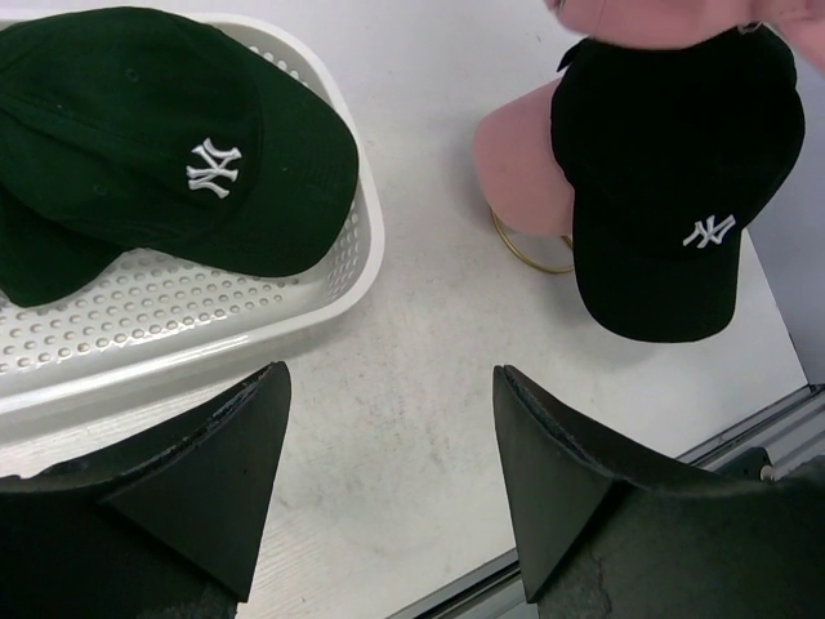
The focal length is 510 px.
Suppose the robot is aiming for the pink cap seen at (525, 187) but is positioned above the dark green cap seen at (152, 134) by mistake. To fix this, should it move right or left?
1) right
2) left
1
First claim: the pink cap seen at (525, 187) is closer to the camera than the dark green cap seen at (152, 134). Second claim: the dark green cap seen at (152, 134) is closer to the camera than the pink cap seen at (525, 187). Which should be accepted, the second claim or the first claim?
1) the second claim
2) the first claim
1
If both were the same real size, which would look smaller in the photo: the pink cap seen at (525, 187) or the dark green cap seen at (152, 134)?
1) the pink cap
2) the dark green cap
1
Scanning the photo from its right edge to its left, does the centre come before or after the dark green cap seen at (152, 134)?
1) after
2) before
2
